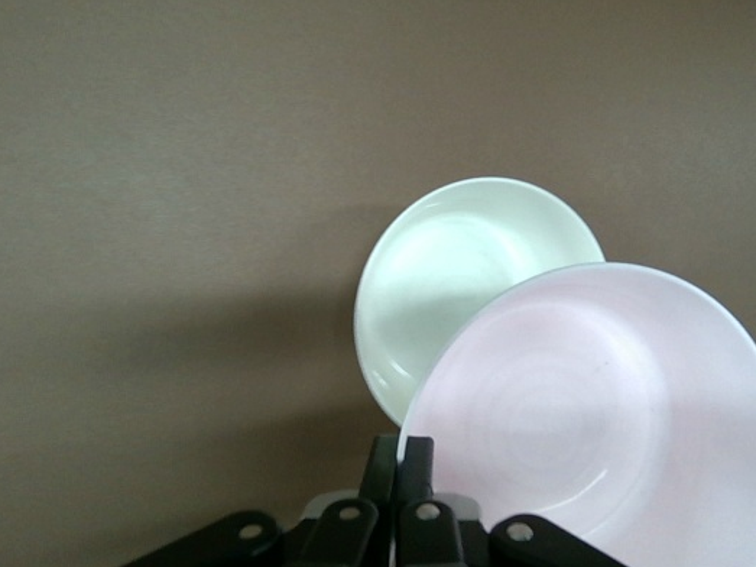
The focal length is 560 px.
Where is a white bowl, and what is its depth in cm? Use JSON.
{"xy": [454, 288], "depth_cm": 27.4}
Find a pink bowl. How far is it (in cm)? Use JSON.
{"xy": [600, 418], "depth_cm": 19.6}
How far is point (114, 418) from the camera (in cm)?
23.6
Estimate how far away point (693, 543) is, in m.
0.174
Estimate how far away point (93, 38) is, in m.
0.230
